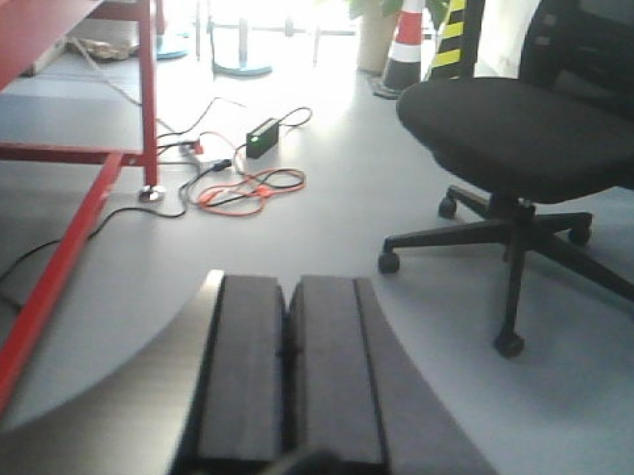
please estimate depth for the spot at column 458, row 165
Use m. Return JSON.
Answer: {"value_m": 1.44}
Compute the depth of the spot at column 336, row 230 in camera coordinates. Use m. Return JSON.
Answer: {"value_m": 1.85}
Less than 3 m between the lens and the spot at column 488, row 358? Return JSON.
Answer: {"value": true}
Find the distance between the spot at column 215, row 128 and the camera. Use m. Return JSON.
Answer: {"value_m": 2.43}
